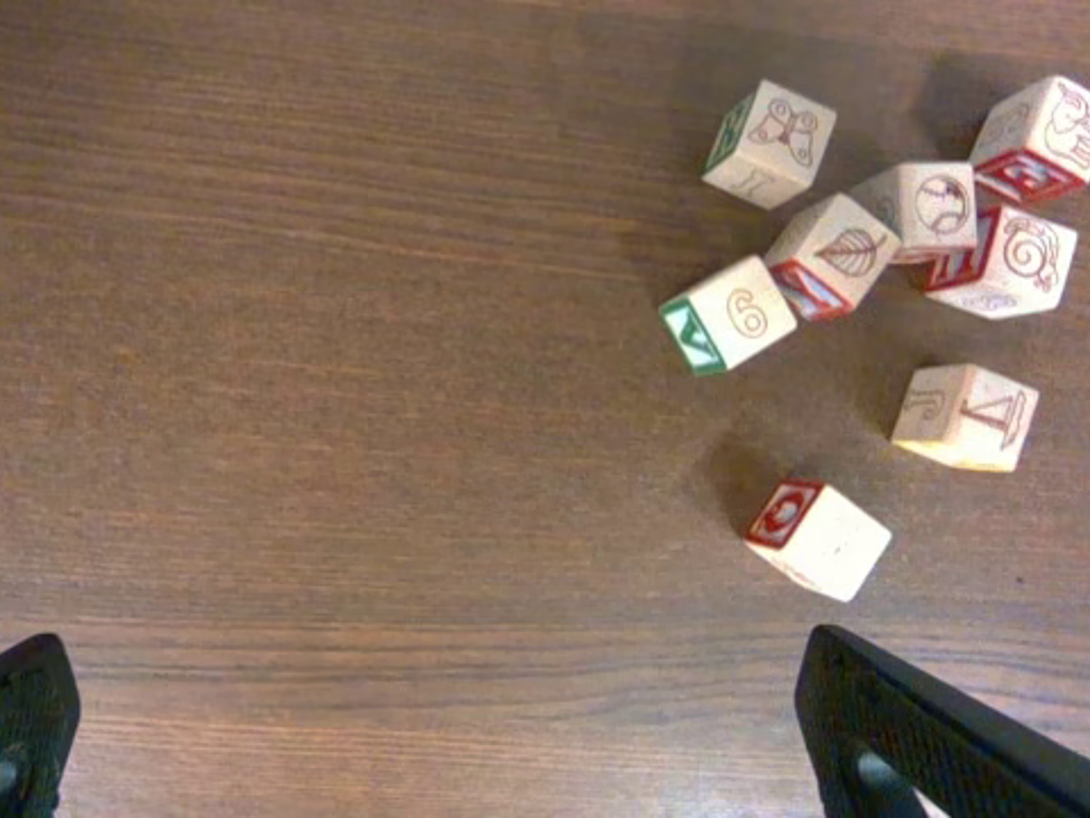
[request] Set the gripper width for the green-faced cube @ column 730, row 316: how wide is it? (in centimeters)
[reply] 4 centimeters.
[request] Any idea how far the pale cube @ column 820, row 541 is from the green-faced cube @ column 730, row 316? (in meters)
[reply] 0.08 meters.
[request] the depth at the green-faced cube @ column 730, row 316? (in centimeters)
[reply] 26 centimeters.
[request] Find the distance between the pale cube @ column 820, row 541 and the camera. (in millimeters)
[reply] 256 millimeters.
